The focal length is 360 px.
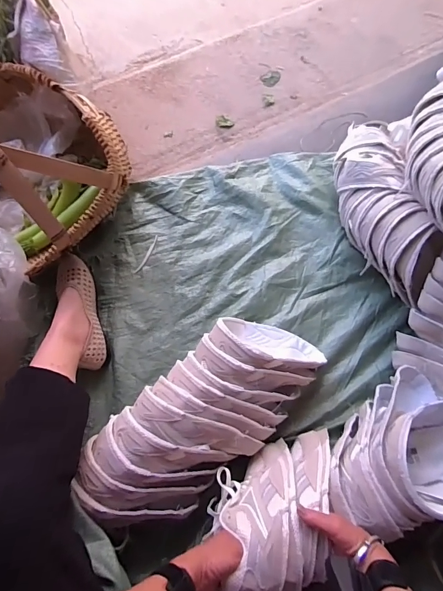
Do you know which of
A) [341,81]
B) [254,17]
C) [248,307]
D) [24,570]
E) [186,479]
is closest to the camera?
[24,570]

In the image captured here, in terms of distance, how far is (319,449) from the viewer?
0.616 meters

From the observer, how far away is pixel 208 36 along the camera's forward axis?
3.712 ft

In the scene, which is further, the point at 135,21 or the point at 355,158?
the point at 135,21

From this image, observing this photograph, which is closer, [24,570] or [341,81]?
[24,570]

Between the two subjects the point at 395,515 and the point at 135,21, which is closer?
the point at 395,515

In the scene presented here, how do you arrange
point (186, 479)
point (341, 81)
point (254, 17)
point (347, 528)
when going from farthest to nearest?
point (254, 17) > point (341, 81) > point (186, 479) > point (347, 528)

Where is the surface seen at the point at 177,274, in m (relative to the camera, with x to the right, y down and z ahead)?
(-0.097, -0.047, 0.805)

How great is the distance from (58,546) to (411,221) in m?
0.745

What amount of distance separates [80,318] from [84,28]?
982 millimetres

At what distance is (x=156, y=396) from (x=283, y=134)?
746 mm

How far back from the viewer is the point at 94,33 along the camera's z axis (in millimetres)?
1111

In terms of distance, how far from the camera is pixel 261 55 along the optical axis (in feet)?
3.527

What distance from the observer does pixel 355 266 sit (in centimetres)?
82.0

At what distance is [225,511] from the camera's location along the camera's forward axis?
52.9 centimetres

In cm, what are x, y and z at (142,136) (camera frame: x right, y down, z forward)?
(-21.0, -42.0, 96.1)

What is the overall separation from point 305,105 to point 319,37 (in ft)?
0.886

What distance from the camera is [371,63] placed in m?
1.059

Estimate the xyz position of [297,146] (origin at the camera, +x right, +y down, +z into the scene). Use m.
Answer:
(0.198, -0.387, 0.944)

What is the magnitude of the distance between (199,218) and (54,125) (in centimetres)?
38.9

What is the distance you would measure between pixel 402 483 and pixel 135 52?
4.191ft

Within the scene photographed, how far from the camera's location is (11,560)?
1.143 feet

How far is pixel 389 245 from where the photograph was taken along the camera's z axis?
71.4cm
